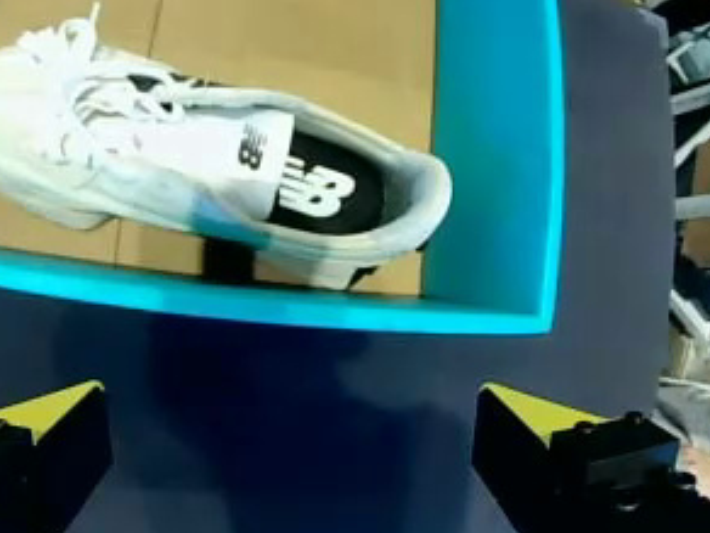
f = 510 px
Estimate depth: the point at [509, 329].
A. 1109 millimetres B. 237 millimetres C. 513 millimetres
B.
Distance of the point at [358, 3] from the lens?
A. 348 millimetres B. 181 millimetres C. 95 millimetres
A.
Need depth of the point at [419, 358] from the camera.
A. 375 millimetres B. 779 millimetres C. 1617 millimetres D. 3358 millimetres
A.
depth of the point at [351, 531] relative to the point at [149, 210], how much more
A. 32 millimetres B. 65 millimetres C. 133 millimetres
C.
Work out how far the point at [404, 271] is from the camera's viewpoint.
A. 362 millimetres B. 87 millimetres C. 177 millimetres
A.
What's the distance to the point at [278, 271] from the camera position?
A. 503 millimetres B. 753 millimetres C. 1126 millimetres D. 336 millimetres
D.
how far between the point at [358, 3] and the point at [419, 358]
A. 164 millimetres B. 719 millimetres C. 269 millimetres D. 440 millimetres
C.
